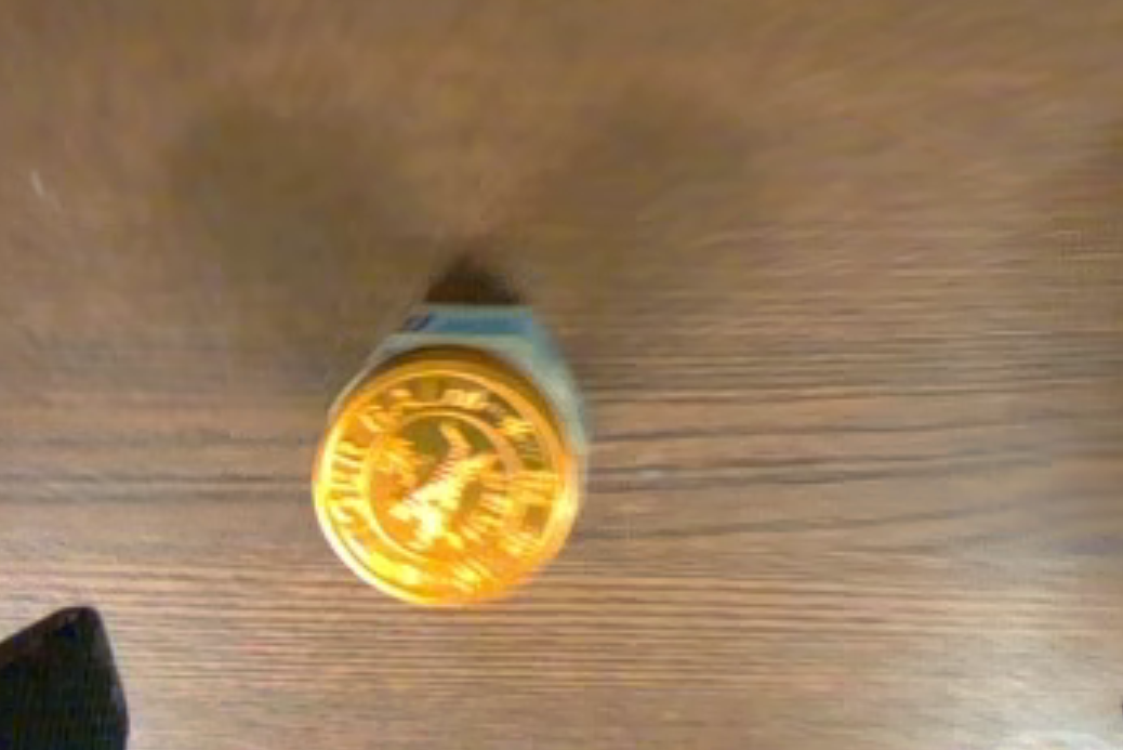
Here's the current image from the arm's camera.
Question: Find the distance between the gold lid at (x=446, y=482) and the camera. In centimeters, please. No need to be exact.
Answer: 16

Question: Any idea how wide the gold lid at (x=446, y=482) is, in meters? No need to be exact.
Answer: 0.04

